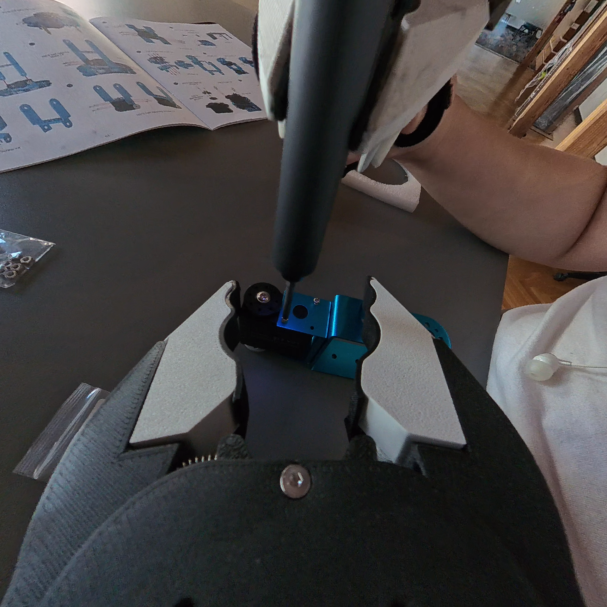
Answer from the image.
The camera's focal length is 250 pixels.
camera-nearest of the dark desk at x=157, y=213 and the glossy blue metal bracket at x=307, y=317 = The glossy blue metal bracket
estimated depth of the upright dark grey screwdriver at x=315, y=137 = 0.056 metres
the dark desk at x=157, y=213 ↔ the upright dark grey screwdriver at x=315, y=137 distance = 0.199 metres
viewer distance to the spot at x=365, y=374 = 0.077 metres
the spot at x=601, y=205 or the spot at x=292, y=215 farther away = The spot at x=601, y=205
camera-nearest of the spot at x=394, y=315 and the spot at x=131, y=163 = The spot at x=394, y=315
